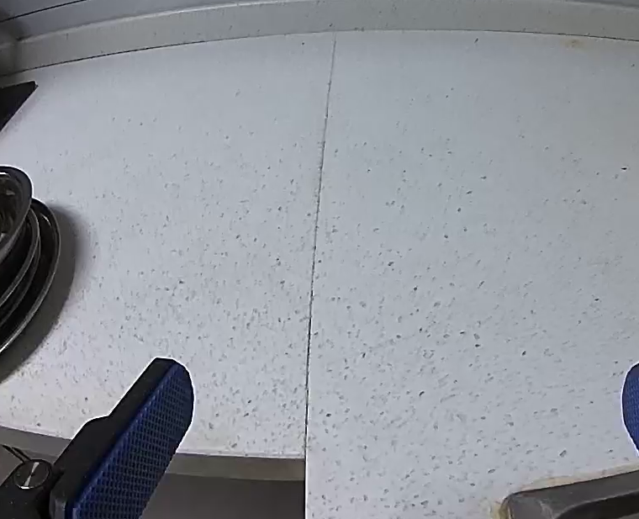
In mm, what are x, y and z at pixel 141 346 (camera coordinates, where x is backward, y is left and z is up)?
(-340, 124, -61)

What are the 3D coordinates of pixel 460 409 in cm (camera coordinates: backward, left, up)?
(-28.6, -8.0, -8.9)

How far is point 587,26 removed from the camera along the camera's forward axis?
1.992ft

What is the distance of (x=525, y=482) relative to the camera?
25.0cm

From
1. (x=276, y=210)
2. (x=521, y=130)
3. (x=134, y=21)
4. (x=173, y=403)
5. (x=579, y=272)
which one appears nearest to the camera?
(x=173, y=403)

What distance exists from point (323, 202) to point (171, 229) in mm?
128

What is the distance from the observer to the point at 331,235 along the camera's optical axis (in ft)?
1.287

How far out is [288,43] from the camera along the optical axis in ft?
2.087

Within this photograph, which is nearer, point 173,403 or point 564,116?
point 173,403

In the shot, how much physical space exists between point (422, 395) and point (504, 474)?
0.225 ft

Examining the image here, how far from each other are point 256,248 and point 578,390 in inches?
9.78

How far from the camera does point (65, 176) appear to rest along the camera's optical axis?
487 mm

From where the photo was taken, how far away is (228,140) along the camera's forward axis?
49.4 cm

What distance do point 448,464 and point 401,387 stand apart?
5.7 centimetres

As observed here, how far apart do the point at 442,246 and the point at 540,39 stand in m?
0.423

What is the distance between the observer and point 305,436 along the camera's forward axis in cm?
28.6

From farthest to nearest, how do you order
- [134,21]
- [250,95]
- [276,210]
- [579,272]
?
[134,21], [250,95], [276,210], [579,272]

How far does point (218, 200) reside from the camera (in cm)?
43.5

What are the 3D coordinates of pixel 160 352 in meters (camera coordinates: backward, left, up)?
(-0.335, 0.109, -0.063)

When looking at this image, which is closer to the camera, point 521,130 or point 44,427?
point 44,427

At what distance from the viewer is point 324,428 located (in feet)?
0.947

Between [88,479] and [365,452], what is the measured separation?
0.221 m

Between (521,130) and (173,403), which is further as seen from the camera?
(521,130)
